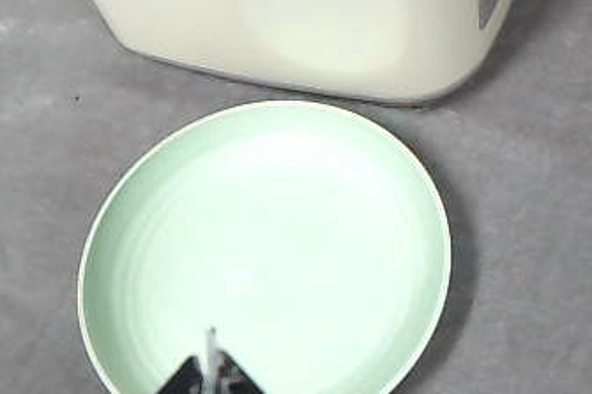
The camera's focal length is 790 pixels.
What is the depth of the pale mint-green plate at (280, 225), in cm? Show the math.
True size ≈ 19.3 cm
Opposite edges: (87, 239), (446, 288)
Size in pixels = sqrt((446 - 87)^2 + (288 - 239)^2) = 362 px
Depth = focal length * true size / size in pixels = 790 * 19.3 / 362 = 42.1 cm
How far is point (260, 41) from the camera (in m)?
0.43
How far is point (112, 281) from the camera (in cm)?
44.1
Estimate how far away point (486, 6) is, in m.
0.40
